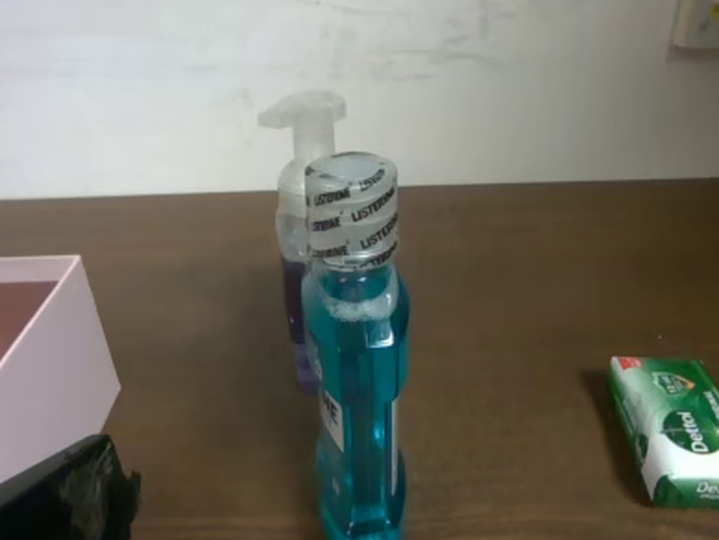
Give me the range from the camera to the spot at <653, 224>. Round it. about 54 cm
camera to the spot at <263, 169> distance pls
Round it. about 63 cm
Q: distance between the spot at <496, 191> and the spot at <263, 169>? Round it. about 24 cm
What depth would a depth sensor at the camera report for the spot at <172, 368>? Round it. about 39 cm
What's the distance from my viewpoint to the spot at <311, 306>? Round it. about 22 cm
